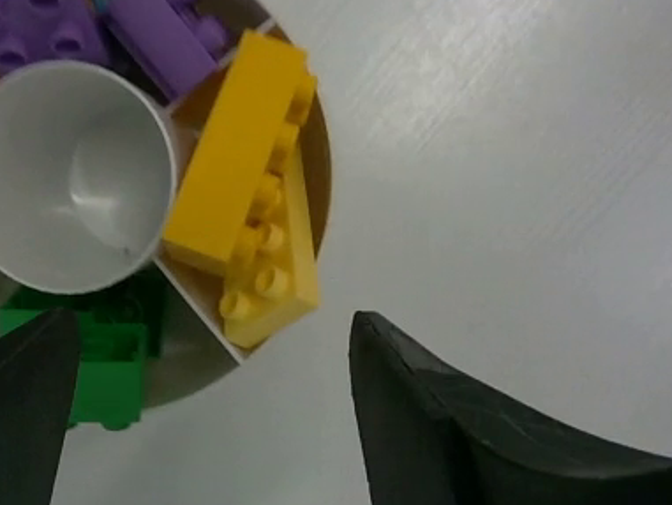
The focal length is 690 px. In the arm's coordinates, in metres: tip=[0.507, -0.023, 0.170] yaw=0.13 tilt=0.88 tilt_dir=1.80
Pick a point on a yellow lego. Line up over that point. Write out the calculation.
Yellow lego: pixel (251, 133)
Where the gripper would land: (236, 303)
Offset right in the picture ≈ 0.005 m
Offset up in the picture ≈ 0.046 m
Picture right, in the arm's axes = (cos(yaw), sin(yaw)) = (cos(0.13), sin(0.13)) = (0.992, 0.130)
Picture up, in the arm's axes = (-sin(yaw), cos(yaw)) = (-0.130, 0.992)
Move = offset right * picture right + offset up * picture up = 0.005 * (0.992, 0.130) + 0.046 * (-0.130, 0.992) = (-0.001, 0.046) m
New position = tip + move = (0.507, -0.023) + (-0.001, 0.046) = (0.506, 0.023) m
Distance to move = sqrt((-0.001)^2 + 0.046^2) = 0.046 m
Already lined up (within 0.02 m)? 0.046 >= 0.02, so no
